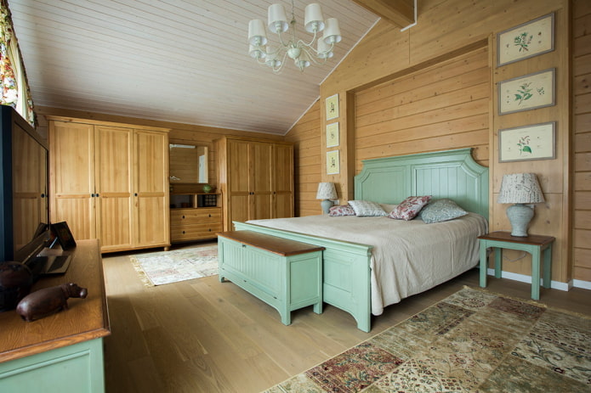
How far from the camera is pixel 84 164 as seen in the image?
3.99 meters

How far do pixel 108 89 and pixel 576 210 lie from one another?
5.66 m

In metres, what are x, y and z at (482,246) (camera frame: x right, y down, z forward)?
(1.72, 0.46, 2.65)

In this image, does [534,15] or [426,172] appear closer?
[534,15]

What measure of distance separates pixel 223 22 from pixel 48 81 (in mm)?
2393

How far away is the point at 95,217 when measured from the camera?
4.07 metres

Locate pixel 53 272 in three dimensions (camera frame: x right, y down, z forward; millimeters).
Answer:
(-1163, 363, 1386)

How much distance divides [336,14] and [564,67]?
2.57m

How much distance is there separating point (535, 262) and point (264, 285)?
87.1 inches

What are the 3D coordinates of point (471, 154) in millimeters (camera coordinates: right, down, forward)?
(2019, -488, 3312)

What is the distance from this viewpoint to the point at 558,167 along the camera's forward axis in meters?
2.57

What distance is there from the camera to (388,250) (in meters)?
2.02

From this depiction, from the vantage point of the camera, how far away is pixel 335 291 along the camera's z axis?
6.93ft

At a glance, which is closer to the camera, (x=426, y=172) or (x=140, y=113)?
(x=426, y=172)

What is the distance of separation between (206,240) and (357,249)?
13.5ft

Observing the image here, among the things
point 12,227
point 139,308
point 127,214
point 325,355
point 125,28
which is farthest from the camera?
point 127,214

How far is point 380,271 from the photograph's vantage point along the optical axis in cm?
196

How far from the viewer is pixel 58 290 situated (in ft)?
3.14

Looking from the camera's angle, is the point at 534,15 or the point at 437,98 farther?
the point at 437,98

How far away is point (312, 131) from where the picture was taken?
5.77 metres

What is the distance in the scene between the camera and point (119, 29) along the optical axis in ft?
10.8

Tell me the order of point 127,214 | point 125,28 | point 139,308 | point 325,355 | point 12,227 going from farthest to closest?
point 127,214 > point 125,28 > point 139,308 > point 325,355 > point 12,227

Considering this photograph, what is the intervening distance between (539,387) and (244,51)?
4416 millimetres
